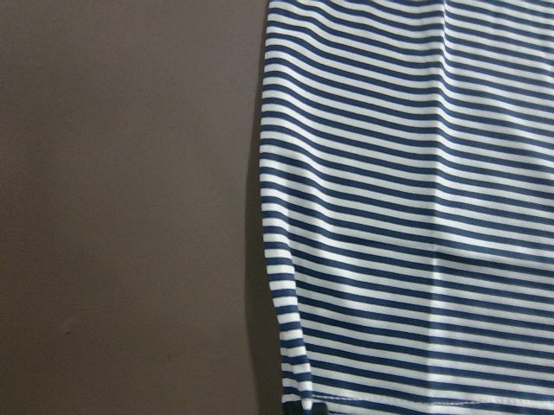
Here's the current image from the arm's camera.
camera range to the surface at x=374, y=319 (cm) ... 18.1
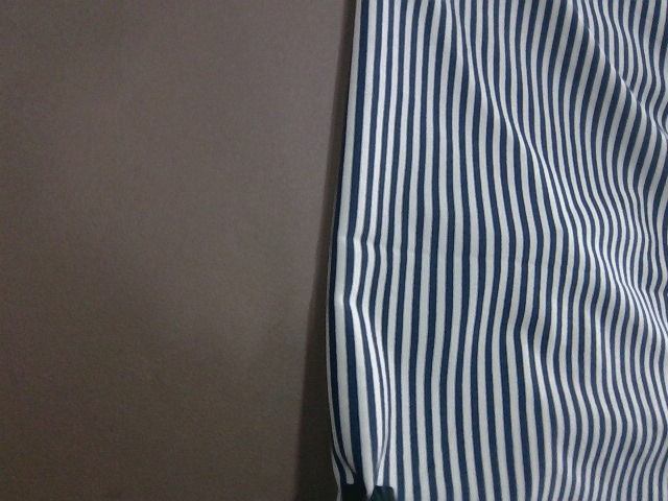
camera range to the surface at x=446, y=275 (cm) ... 19.4
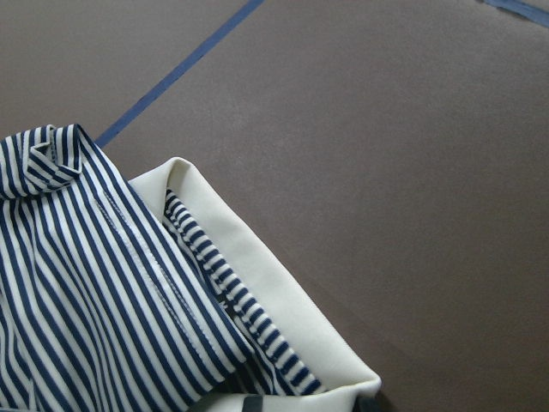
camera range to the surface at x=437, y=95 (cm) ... 22.3
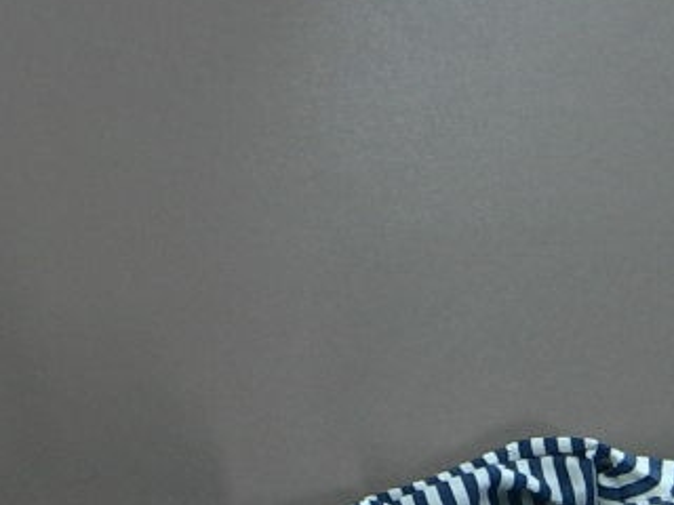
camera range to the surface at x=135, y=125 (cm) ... 25.7
